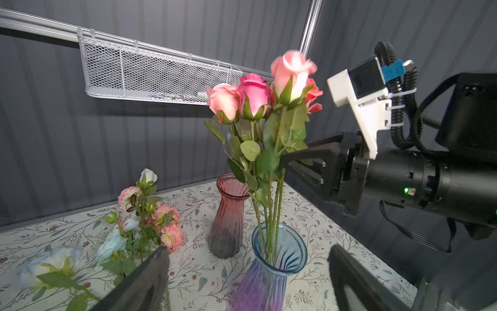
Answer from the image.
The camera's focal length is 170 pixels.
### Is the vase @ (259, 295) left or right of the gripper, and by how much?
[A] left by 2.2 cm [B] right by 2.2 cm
B

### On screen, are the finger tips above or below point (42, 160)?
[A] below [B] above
A

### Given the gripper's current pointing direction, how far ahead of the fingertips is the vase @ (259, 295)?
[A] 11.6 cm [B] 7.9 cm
A

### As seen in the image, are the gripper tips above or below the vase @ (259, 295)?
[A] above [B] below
A

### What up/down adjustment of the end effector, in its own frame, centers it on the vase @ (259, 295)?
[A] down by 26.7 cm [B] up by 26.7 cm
A

